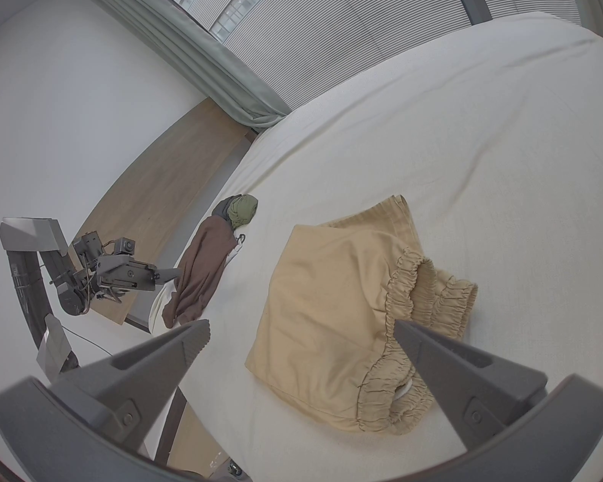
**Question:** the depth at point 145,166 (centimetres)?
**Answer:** It's roughly 81.9 centimetres from the lens.

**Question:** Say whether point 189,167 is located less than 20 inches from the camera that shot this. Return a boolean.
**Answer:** False

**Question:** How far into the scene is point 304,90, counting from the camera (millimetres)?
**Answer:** Roughly 1079 millimetres.

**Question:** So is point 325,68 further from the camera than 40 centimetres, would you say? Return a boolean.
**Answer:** True

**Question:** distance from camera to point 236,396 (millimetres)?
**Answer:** About 258 millimetres from the camera.

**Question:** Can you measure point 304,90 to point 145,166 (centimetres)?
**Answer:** ~107.7 centimetres

